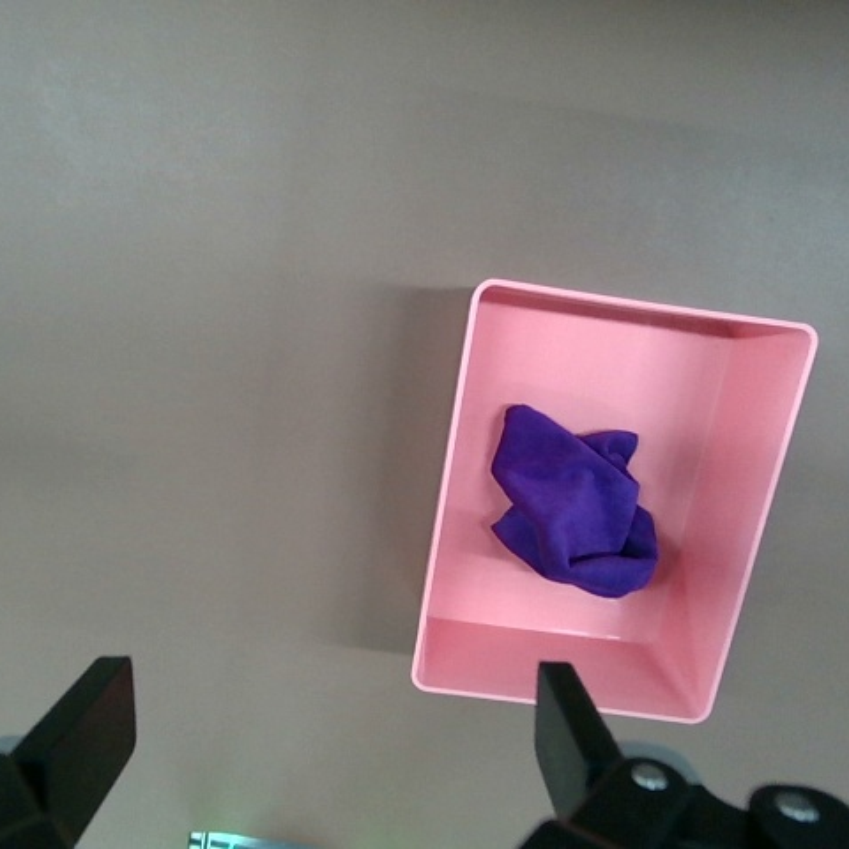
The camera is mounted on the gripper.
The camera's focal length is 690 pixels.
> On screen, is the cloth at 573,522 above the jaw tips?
Yes.
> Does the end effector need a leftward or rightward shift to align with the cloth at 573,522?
Right.
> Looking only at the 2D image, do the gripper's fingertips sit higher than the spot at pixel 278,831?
Yes.
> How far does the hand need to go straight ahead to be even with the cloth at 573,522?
0.393 m.
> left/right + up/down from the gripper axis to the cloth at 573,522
0.168 m right / 0.065 m down.
